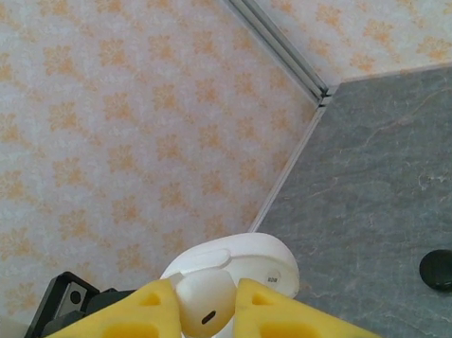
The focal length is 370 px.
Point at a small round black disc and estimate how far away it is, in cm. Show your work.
Location: (443, 271)
Edges: (444, 249), (444, 292)
Apparent size = 292 - 249 = 43 px
True size ≈ 4.8 cm
Distance = focal length * true size / apparent size = 370 * 4.8 / 43 = 41.3 cm
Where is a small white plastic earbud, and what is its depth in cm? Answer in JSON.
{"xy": [205, 305], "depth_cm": 8.5}
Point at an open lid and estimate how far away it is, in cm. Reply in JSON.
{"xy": [244, 259], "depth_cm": 10.1}
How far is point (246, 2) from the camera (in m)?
0.756
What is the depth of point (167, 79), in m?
0.712
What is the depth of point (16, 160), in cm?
59.4
